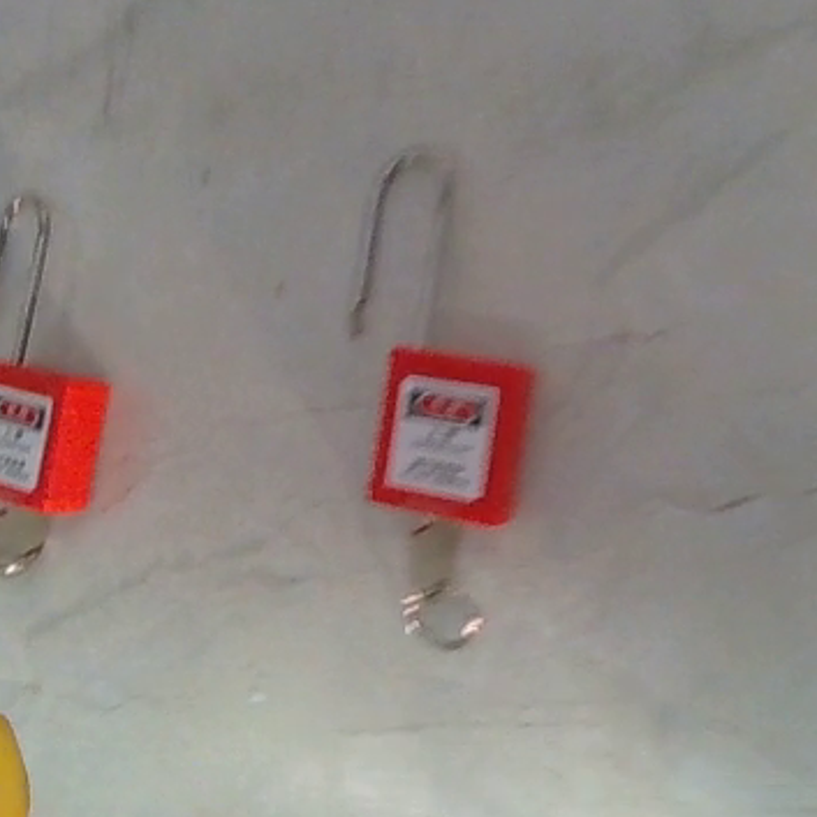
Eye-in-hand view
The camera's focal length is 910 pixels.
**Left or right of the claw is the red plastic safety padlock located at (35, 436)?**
Left

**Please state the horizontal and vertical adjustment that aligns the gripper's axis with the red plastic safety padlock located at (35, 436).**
13.9 centimeters left and 6.2 centimeters down

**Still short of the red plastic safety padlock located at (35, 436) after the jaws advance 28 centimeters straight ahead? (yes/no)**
No

